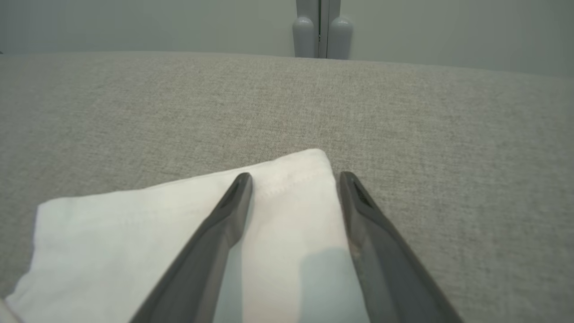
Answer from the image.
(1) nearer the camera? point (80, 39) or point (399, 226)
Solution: The nearer one is point (399, 226).
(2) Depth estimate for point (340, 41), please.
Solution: Looks like 39.7 cm.
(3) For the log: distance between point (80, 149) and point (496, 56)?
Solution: I'd say 55.5 cm.
